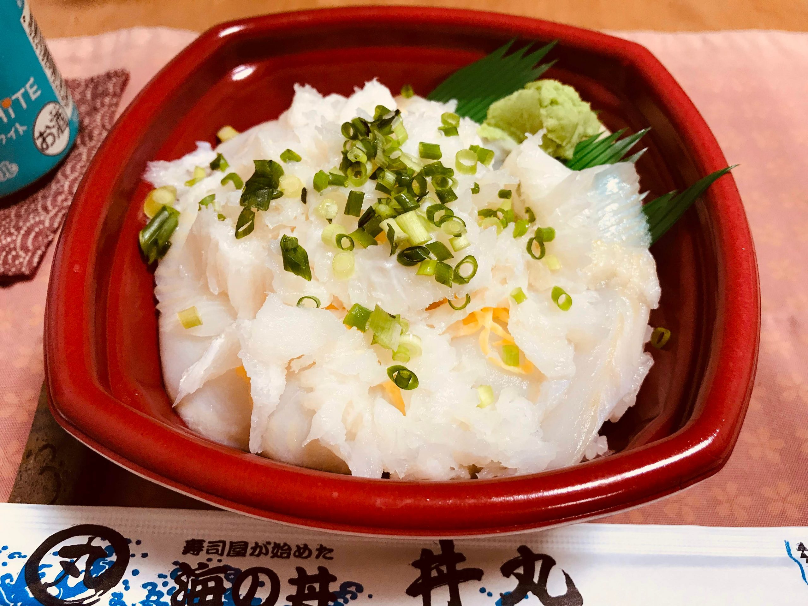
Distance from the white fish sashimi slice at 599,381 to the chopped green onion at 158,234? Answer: 4.5 inches
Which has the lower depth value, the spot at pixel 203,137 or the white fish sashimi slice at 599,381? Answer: the white fish sashimi slice at 599,381
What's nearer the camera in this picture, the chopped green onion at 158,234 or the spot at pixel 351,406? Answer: the spot at pixel 351,406
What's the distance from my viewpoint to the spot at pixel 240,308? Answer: 6.7 inches
